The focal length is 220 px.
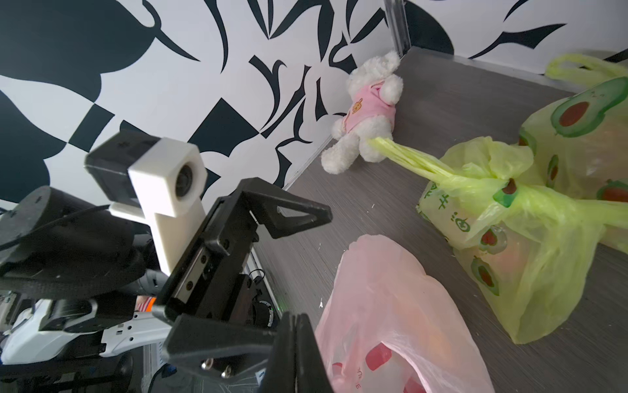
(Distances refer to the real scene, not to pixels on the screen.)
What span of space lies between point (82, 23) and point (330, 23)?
0.481 m

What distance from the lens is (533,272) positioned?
0.251 m

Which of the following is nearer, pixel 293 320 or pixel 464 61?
pixel 293 320

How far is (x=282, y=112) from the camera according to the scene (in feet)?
2.012

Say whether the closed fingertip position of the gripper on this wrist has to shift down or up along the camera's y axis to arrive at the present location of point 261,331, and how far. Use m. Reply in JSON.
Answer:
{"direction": "down", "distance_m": 0.020}

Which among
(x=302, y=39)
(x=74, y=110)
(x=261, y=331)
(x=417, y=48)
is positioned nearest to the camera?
(x=261, y=331)

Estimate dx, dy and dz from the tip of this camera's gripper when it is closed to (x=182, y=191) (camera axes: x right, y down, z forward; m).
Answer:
(-0.066, -0.054, 0.025)

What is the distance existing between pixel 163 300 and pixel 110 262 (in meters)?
0.063

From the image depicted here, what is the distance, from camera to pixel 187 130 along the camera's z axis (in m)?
0.522

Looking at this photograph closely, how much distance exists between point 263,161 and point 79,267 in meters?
0.546

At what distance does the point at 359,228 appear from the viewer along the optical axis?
1.702 feet

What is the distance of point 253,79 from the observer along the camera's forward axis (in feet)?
1.731

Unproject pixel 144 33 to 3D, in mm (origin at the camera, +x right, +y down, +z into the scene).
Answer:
(-283, -275, 393)

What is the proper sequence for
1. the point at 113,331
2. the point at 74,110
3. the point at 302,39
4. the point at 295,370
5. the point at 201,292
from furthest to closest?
the point at 302,39 → the point at 74,110 → the point at 113,331 → the point at 201,292 → the point at 295,370

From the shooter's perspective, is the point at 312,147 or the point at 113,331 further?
the point at 312,147

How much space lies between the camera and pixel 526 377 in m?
0.307

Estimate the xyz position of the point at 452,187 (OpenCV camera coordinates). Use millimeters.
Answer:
(172, -12, 251)

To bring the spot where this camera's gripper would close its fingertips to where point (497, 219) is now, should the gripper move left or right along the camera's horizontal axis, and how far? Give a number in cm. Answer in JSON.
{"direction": "right", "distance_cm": 20.4}

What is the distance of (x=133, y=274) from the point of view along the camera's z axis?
0.592 feet

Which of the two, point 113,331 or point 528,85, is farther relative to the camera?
point 528,85

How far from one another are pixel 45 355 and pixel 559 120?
72.1cm

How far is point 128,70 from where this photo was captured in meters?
0.412

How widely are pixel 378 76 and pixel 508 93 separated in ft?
0.855

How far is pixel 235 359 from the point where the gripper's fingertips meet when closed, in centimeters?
7.3

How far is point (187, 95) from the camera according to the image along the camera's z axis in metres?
0.481

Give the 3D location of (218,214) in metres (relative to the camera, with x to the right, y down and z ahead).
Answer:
(-0.069, 0.012, 0.179)

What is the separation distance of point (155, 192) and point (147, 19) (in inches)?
17.72
